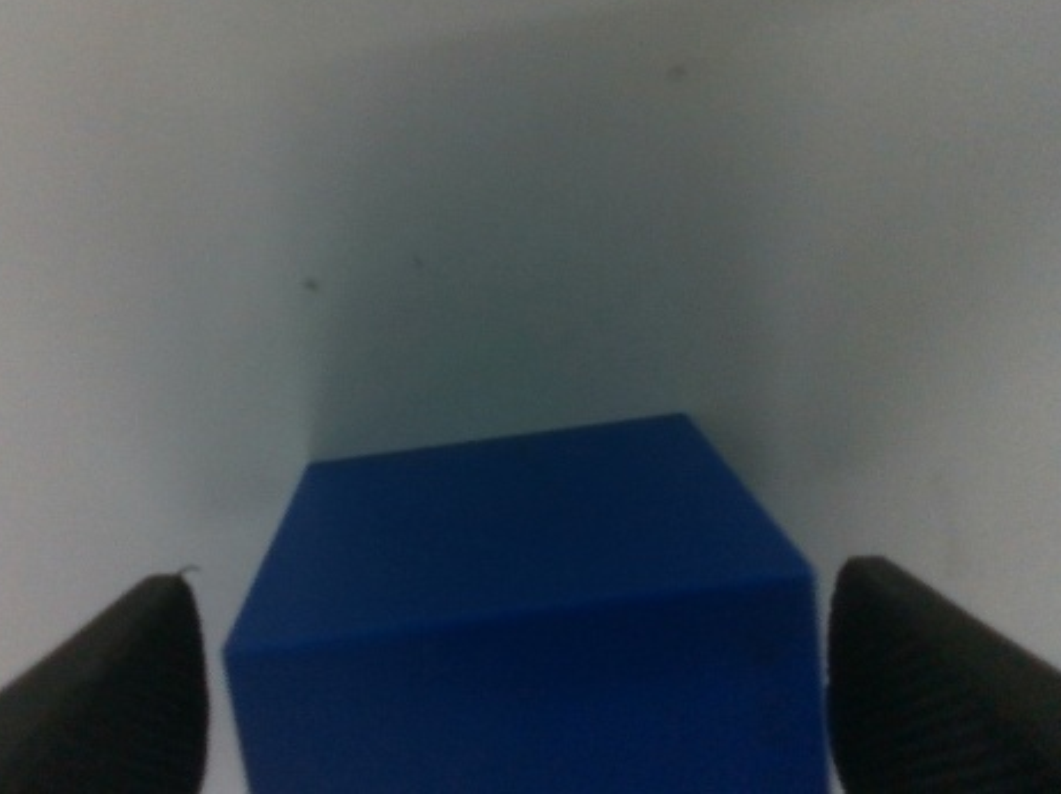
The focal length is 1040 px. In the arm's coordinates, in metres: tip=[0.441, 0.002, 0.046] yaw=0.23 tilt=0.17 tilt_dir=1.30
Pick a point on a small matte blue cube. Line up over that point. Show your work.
Small matte blue cube: at (529, 620)
Going straight down, the gripper lands at: (513, 652)
Gap right in the picture ≈ 0.000 m
Gap up in the picture ≈ 0.011 m
Picture right, in the arm's axes = (cos(yaw), sin(yaw)) = (cos(0.23), sin(0.23)) = (0.974, 0.228)
Picture up, in the arm's axes = (-sin(yaw), cos(yaw)) = (-0.228, 0.974)
Move = gap right · picture right + gap up · picture up = 0.000 · (0.974, 0.228) + 0.011 · (-0.228, 0.974) = (-0.003, 0.011) m
New position = tip + move = (0.441, 0.002) + (-0.003, 0.011) = (0.438, 0.013) m
Length of the move = √((-0.003)² + 0.011²) = 0.011 m
Lined up already (within 0.02 m)? 0.011 < 0.02, so yes
